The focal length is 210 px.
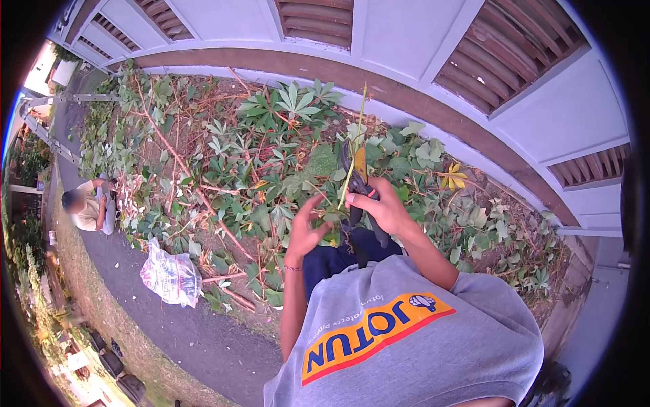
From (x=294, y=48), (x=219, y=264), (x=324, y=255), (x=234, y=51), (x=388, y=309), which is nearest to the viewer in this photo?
(x=388, y=309)

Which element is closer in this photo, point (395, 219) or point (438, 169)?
point (395, 219)

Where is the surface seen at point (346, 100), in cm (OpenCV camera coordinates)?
(17.8, -68.9, 124.4)

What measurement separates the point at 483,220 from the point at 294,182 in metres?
1.510

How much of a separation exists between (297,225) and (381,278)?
0.207 metres

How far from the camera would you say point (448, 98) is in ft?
2.525

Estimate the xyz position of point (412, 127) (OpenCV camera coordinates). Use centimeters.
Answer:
(55.9, -46.6, 111.2)

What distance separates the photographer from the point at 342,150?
1367 millimetres

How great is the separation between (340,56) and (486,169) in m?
1.296

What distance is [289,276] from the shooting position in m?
0.419

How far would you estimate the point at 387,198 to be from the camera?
30.9 cm

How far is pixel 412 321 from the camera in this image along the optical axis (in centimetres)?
20.4

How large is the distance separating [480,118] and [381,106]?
0.633 m

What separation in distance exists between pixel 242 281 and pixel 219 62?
5.544 ft

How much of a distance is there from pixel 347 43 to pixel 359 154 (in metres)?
0.838

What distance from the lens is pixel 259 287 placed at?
137.8 centimetres

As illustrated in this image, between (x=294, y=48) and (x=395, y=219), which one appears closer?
(x=395, y=219)

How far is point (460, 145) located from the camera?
1.141m

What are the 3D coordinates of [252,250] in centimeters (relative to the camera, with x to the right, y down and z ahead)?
(-48.2, 32.4, 141.6)

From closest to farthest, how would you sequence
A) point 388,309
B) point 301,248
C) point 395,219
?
1. point 388,309
2. point 395,219
3. point 301,248

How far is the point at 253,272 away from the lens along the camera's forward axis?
1.319 meters

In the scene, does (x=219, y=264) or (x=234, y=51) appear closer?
(x=234, y=51)

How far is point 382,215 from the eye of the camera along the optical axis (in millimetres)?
292
